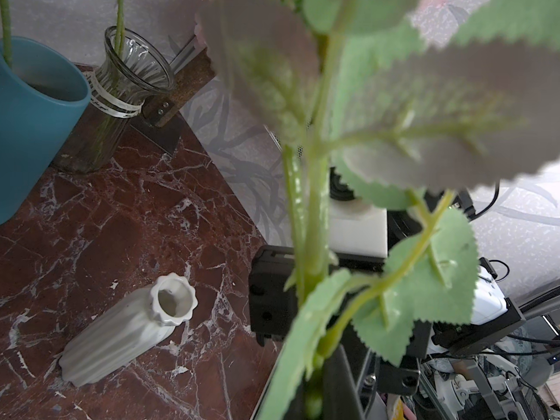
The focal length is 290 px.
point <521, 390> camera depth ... 72.7 centimetres
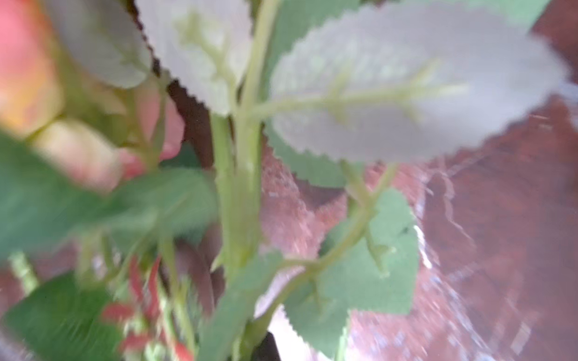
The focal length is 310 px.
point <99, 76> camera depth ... 7.1 centimetres
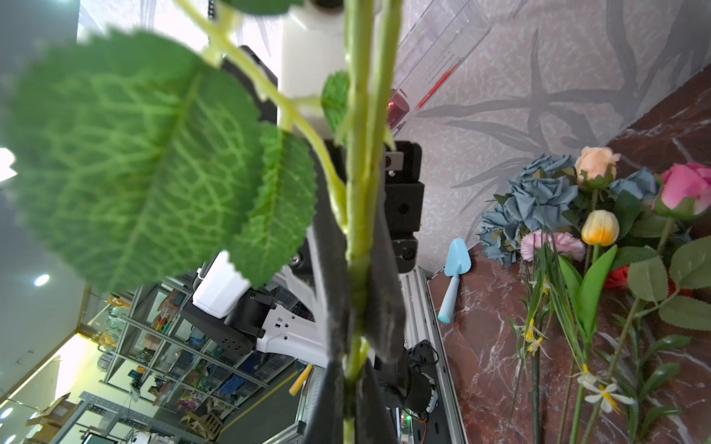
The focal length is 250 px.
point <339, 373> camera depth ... 7.0 centimetres
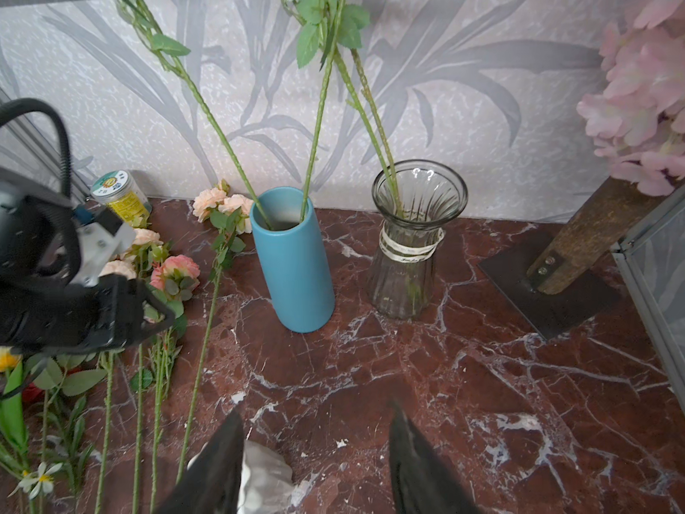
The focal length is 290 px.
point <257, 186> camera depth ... 63.7 centimetres
